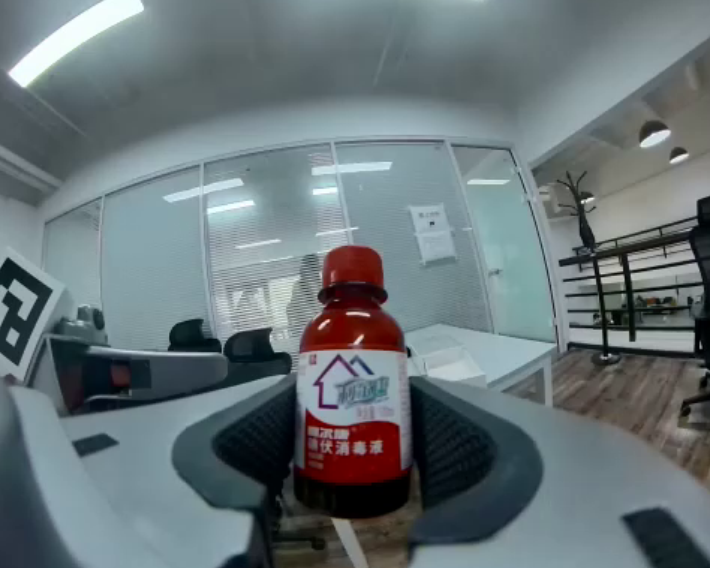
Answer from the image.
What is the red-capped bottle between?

It is held between the two dark textured pads of the gripper.

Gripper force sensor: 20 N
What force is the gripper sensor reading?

The gripper force sensor reads 20 N.

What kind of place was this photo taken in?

It was taken in an office with glass partition walls and a wood-look floor.

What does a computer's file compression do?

It makes files take up less storage space.

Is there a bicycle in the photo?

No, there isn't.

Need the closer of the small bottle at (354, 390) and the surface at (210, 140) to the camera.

small bottle at (354, 390)

